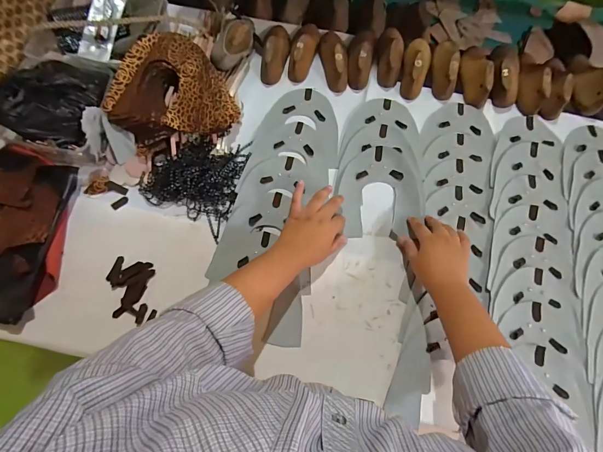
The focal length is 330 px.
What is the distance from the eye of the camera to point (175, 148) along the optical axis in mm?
540

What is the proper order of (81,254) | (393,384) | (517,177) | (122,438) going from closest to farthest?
(122,438)
(393,384)
(81,254)
(517,177)

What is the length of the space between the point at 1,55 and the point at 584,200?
1052mm

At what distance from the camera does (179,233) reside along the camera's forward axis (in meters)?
0.528

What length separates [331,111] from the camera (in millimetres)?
612

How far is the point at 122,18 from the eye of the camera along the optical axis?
60.8cm

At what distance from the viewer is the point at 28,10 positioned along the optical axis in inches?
23.74

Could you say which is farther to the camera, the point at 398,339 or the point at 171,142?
the point at 171,142

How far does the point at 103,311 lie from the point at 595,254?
30.35 inches

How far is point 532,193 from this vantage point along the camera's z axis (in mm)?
563

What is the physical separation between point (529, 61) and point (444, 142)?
0.251 m

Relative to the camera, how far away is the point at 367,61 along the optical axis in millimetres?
613

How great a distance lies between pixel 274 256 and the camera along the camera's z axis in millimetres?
436

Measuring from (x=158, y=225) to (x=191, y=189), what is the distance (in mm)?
78

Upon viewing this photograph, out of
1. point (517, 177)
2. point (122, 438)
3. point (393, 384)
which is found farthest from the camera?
point (517, 177)

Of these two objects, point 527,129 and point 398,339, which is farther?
point 527,129

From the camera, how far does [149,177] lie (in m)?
0.549

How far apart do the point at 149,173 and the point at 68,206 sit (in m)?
0.133

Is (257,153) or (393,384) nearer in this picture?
(393,384)

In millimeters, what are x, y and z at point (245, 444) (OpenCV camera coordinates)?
(-31, 121, 181)

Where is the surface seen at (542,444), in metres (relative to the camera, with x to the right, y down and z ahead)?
(0.205, 0.185, 0.278)

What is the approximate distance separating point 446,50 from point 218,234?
0.563 meters

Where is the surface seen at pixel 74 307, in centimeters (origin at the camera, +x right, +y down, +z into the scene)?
(-33.2, 12.0, 47.9)
